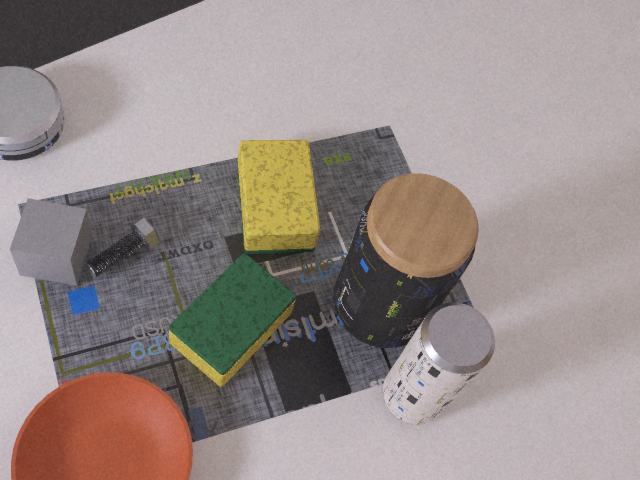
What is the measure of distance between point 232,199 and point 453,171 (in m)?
0.22

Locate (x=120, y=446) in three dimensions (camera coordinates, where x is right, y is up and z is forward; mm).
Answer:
(-152, -157, 633)

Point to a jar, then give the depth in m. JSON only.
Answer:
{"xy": [404, 258], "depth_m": 0.578}

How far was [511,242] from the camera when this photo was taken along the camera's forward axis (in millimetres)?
776

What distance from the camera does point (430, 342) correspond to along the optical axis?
0.57 metres

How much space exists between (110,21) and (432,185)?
73.8 centimetres

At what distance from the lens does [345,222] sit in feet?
2.49

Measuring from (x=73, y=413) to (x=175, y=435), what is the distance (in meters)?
0.08

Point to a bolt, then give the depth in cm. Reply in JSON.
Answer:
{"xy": [124, 247], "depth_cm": 69.5}

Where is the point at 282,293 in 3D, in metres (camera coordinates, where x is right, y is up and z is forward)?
(-0.031, -0.044, 0.678)

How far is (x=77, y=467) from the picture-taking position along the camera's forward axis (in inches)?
24.45

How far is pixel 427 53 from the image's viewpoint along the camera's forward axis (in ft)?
2.86

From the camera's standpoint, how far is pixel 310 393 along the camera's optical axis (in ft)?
2.23

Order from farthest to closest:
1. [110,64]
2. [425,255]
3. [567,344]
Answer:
[110,64], [567,344], [425,255]

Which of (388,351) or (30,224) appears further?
(388,351)

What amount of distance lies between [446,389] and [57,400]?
0.29 metres

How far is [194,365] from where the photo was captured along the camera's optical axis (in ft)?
2.22

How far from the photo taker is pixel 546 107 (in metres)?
0.86

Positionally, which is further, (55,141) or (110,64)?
(110,64)
